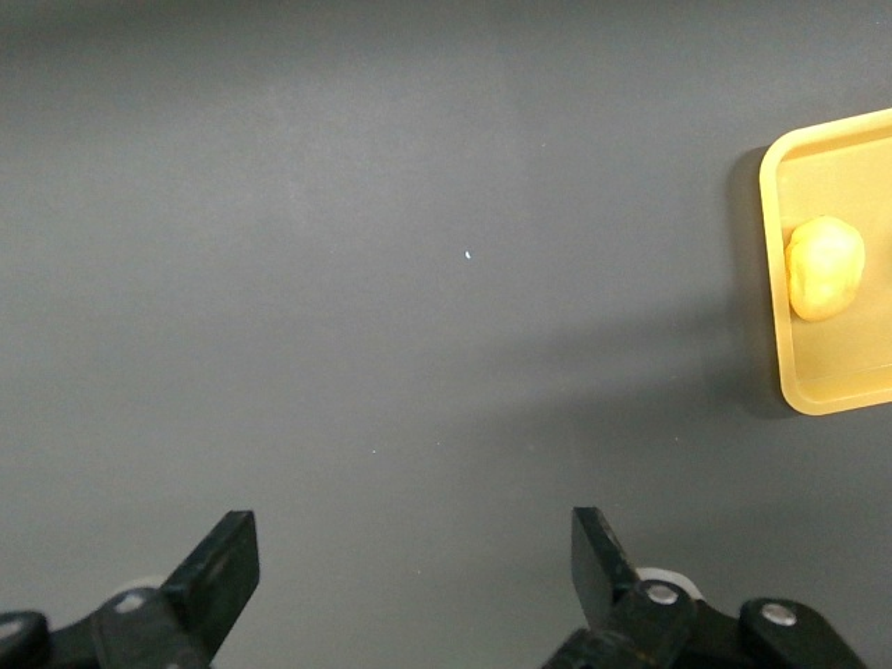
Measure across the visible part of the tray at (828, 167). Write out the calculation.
Physical size ≈ 26.5 cm
Opposite edges: (825, 124), (825, 413)
Size in the image = 413 - 124 = 289 px
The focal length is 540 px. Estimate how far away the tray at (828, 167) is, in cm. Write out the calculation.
Distance from the camera = focal length × physical size / size in the image = 540 × 26.5 / 289 = 49.5 cm
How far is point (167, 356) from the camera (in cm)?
54.2
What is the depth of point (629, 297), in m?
0.52
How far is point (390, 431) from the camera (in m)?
0.55
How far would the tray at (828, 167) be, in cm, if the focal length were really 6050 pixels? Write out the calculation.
Distance from the camera = focal length × physical size / size in the image = 6050 × 26.5 / 289 = 554.8 cm
